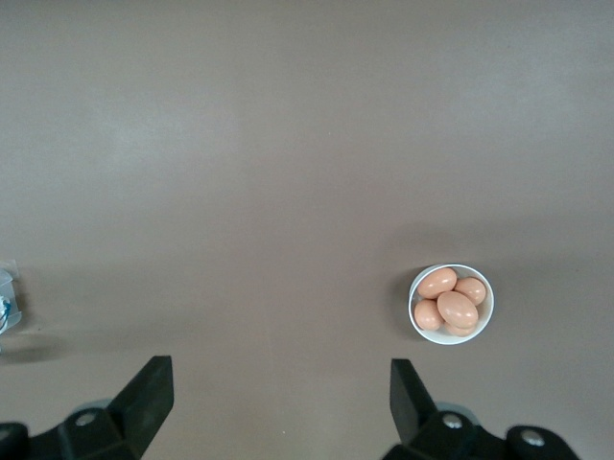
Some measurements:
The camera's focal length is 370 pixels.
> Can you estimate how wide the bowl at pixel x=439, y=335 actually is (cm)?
About 11.7 centimetres.
